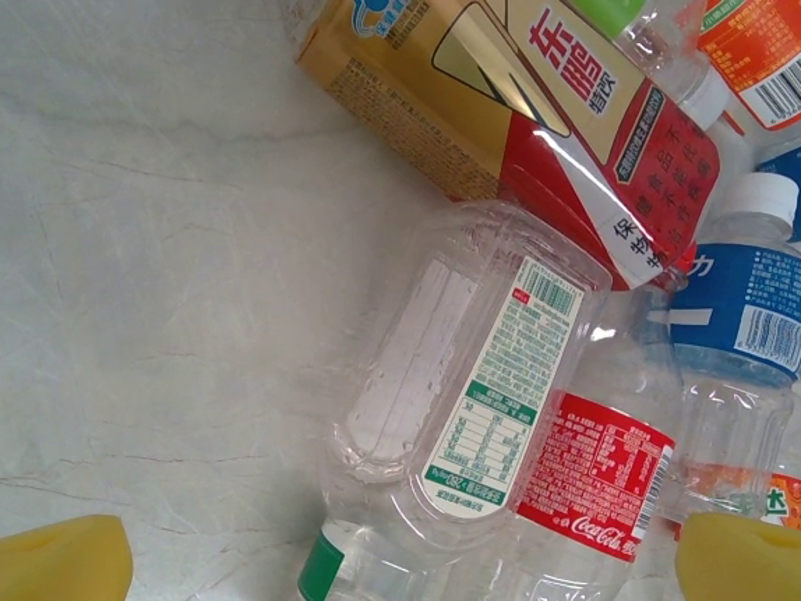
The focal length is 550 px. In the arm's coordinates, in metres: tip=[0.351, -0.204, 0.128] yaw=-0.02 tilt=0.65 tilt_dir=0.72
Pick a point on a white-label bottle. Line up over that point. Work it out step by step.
White-label bottle: at (476, 391)
Spot straight below the gripper: (248, 431)
Error right in the image ~ 0.050 m
Error up in the image ~ 0.017 m
Image right, in the arm's axes = (cos(yaw), sin(yaw)) = (cos(-0.02), sin(-0.02)) = (1.000, -0.020)
Image up, in the arm's axes = (-sin(yaw), cos(yaw)) = (0.020, 1.000)
Move = error right * image right + error up * image up = 0.050 * (1.000, -0.020) + 0.017 * (0.020, 1.000) = (0.050, 0.016) m
New position = tip + move = (0.351, -0.204) + (0.050, 0.016) = (0.401, -0.188) m
Distance to move = sqrt(0.050**2 + 0.016**2) = 0.052 m
Already lined up (within 0.02 m)? 0.052 >= 0.02, so no
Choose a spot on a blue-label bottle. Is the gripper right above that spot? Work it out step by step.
Blue-label bottle: at (741, 300)
Spot straight below the gripper: (248, 431)
Error right in the image ~ 0.183 m
Error up in the image ~ 0.045 m
Image right, in the arm's axes = (cos(yaw), sin(yaw)) = (cos(-0.02), sin(-0.02)) = (1.000, -0.020)
Image up, in the arm's axes = (-sin(yaw), cos(yaw)) = (0.020, 1.000)
Move = error right * image right + error up * image up = 0.183 * (1.000, -0.020) + 0.045 * (0.020, 1.000) = (0.184, 0.041) m
New position = tip + move = (0.351, -0.204) + (0.184, 0.041) = (0.535, -0.163) m
Distance to move = sqrt(0.184**2 + 0.041**2) = 0.189 m
Lined up (within 0.02 m)? 0.189 >= 0.02, so no
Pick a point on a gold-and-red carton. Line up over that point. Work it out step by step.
Gold-and-red carton: at (518, 98)
Spot straight below the gripper: (248, 431)
Error right in the image ~ 0.060 m
Error up in the image ~ 0.099 m
Image right, in the arm's axes = (cos(yaw), sin(yaw)) = (cos(-0.02), sin(-0.02)) = (1.000, -0.020)
Image up, in the arm's axes = (-sin(yaw), cos(yaw)) = (0.020, 1.000)
Move = error right * image right + error up * image up = 0.060 * (1.000, -0.020) + 0.099 * (0.020, 1.000) = (0.062, 0.098) m
New position = tip + move = (0.351, -0.204) + (0.062, 0.098) = (0.413, -0.106) m
Distance to move = sqrt(0.062**2 + 0.098**2) = 0.116 m
Already lined up (within 0.02 m)? 0.116 >= 0.02, so no
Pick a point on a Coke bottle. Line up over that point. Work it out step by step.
Coke bottle: at (595, 474)
Spot straight below the gripper: (248, 431)
Error right in the image ~ 0.101 m
Error up in the image ~ -0.015 m
Image right, in the arm's axes = (cos(yaw), sin(yaw)) = (cos(-0.02), sin(-0.02)) = (1.000, -0.020)
Image up, in the arm's axes = (-sin(yaw), cos(yaw)) = (0.020, 1.000)
Move = error right * image right + error up * image up = 0.101 * (1.000, -0.020) + (-0.015) * (0.020, 1.000) = (0.101, -0.017) m
New position = tip + move = (0.351, -0.204) + (0.101, -0.017) = (0.452, -0.221) m
Distance to move = sqrt(0.101**2 + (-0.017)**2) = 0.102 m
Already lined up (within 0.02 m)? 0.102 >= 0.02, so no
